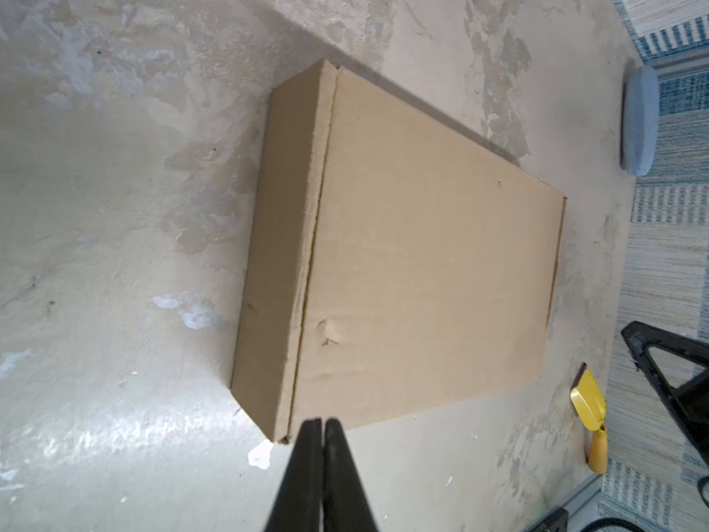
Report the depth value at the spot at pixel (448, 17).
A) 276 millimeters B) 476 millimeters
A)
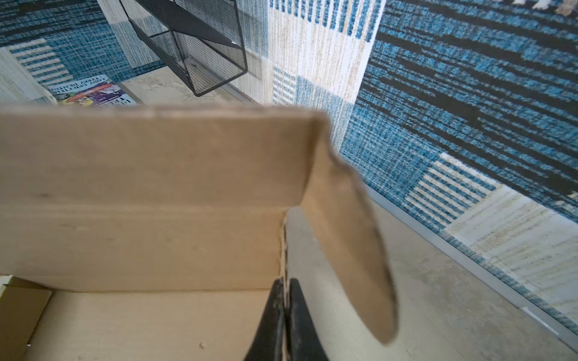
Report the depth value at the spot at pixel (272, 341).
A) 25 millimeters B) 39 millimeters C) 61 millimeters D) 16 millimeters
C)
